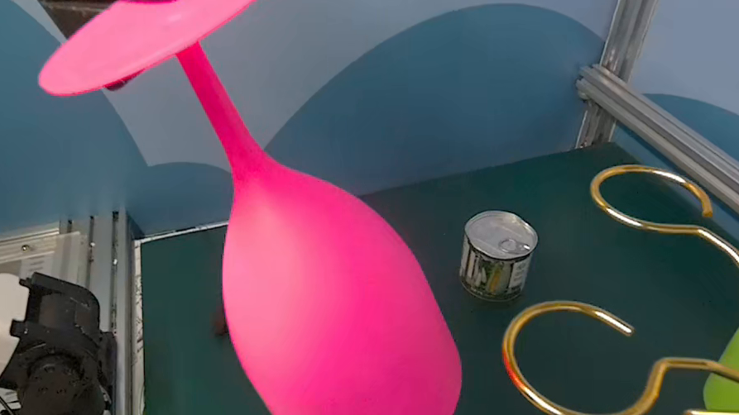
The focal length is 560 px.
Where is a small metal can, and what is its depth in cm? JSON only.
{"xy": [497, 236], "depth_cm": 61.0}
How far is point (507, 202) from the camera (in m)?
0.744
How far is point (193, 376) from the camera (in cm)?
57.6
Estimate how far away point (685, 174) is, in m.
0.688
